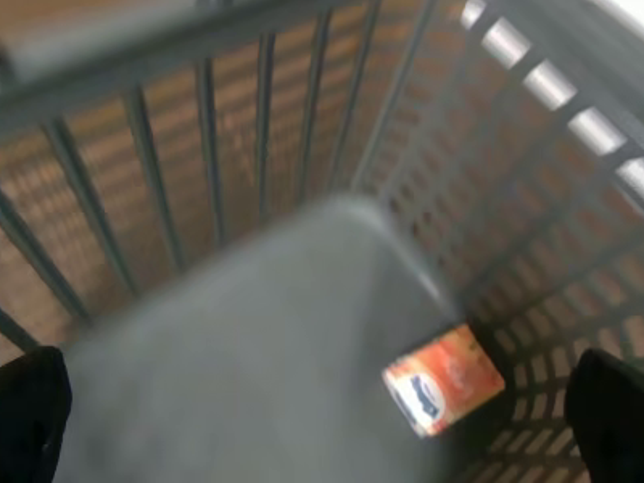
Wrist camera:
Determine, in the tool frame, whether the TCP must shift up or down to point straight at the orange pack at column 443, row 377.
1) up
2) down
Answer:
2)
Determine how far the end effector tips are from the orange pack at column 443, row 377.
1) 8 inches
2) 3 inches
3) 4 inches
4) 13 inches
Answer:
4)
